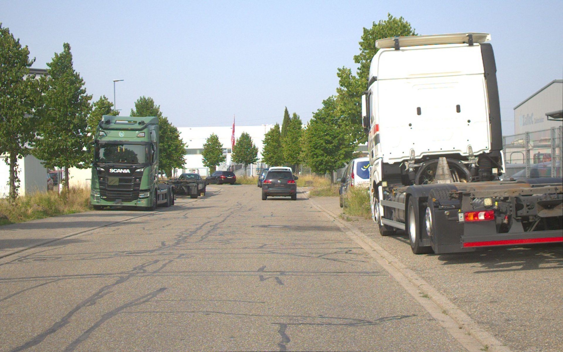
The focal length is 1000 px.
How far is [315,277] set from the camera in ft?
43.4

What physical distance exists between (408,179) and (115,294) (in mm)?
9617

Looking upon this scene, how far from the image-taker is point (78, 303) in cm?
1090

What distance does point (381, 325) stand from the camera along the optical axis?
9289 mm

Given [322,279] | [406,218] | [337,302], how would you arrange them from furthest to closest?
[406,218] → [322,279] → [337,302]

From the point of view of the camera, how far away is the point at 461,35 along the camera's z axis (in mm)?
19925

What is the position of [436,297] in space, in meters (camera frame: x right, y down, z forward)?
(1.73, 1.37, 11.05)

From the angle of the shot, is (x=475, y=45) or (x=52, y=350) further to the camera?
(x=475, y=45)

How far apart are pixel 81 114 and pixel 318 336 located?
105ft

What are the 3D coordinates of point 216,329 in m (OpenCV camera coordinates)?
(-0.57, 1.41, 9.06)

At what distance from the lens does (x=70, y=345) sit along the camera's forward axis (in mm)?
8293

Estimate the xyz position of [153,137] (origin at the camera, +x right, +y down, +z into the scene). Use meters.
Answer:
(-5.04, -1.38, 40.18)

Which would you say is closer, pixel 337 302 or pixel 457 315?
pixel 457 315

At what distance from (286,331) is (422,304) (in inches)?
91.8

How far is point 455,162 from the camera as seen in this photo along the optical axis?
64.2 ft

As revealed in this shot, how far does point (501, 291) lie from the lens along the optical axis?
11286 mm

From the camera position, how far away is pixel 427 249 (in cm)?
1566

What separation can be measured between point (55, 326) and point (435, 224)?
697 cm

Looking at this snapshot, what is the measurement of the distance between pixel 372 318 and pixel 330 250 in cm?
773

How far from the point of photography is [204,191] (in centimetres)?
6142

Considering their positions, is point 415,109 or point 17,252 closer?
point 17,252

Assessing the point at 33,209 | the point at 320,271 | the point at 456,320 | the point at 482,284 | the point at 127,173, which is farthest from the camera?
the point at 127,173

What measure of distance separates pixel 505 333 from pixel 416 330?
82cm
